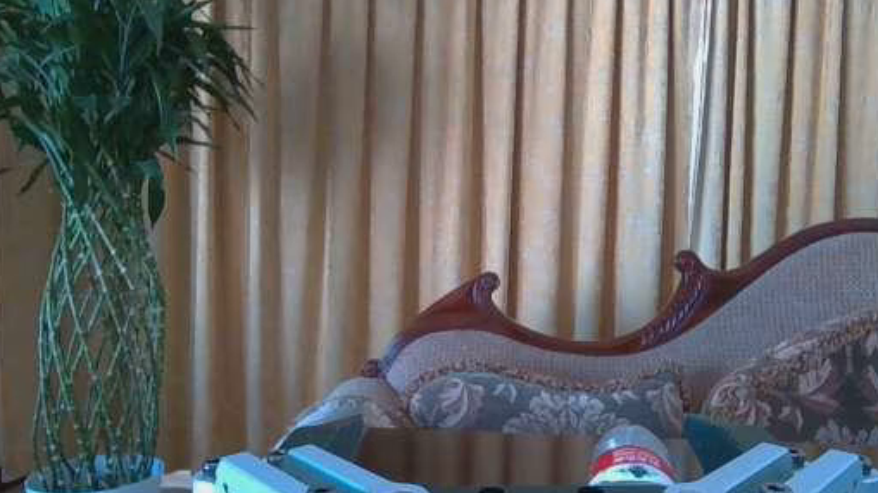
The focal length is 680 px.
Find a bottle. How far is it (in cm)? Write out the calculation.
Location: (632, 455)
Edge pixels: (594, 455), (670, 455)
Size in the image = 670 - 594 = 76 px
True size: about 6.1 cm
Distance from the camera = focal length * true size / size in the image = 680 * 6.1 / 76 = 54.6 cm
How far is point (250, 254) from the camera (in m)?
2.427
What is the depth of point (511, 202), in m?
2.418
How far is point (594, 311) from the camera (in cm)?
245.4
